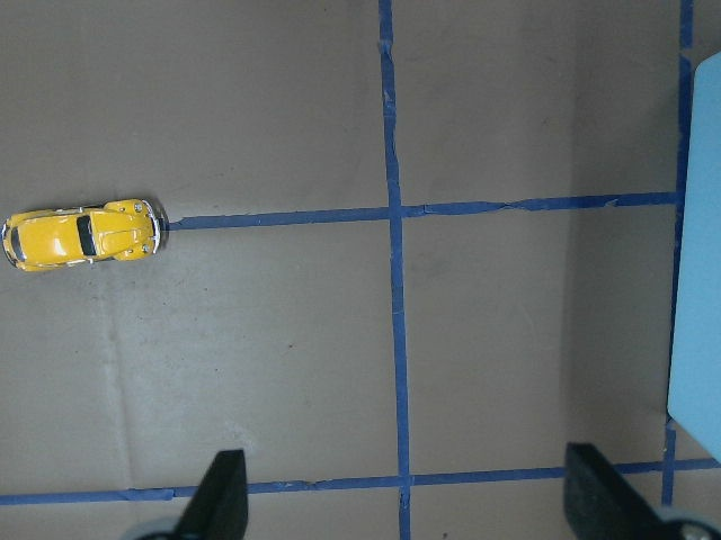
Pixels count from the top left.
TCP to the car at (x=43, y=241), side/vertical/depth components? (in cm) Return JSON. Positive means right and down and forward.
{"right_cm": -25.5, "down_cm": -5.3, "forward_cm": 24.2}
